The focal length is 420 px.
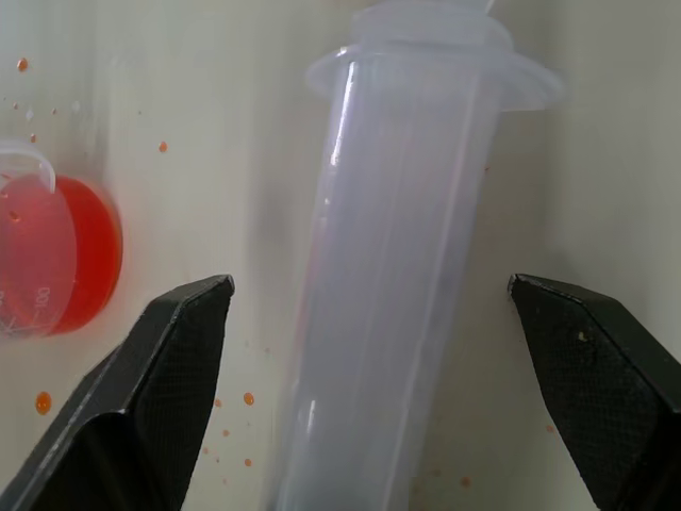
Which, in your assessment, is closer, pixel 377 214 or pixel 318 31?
pixel 377 214

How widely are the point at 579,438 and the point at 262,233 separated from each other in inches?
3.82

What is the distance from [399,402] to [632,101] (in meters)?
0.084

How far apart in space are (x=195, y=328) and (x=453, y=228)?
0.054m

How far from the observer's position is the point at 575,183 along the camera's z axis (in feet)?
0.314

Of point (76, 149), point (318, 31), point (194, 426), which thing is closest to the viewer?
point (194, 426)

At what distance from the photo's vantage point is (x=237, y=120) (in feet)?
0.452

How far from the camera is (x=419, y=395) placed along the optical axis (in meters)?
0.091

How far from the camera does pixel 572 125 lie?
0.095 meters

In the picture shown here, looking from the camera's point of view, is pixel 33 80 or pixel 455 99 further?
pixel 33 80

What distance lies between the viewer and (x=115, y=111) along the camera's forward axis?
16.7 cm

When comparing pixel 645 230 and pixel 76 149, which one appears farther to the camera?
pixel 76 149

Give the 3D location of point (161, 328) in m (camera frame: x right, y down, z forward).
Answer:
(-0.028, 0.012, 0.069)

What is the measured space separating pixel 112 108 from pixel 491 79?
14.7 centimetres

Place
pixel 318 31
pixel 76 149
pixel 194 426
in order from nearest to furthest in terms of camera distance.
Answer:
1. pixel 194 426
2. pixel 318 31
3. pixel 76 149

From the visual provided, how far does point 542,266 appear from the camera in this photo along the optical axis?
98 mm

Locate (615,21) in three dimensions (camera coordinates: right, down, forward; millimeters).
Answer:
(62, -52, 92)

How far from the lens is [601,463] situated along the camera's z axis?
68mm

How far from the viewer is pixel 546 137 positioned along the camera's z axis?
97 millimetres

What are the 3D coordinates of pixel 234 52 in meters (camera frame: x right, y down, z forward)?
(-0.033, -0.067, 0.139)

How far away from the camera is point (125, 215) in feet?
0.539

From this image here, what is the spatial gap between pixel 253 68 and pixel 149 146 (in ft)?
0.175
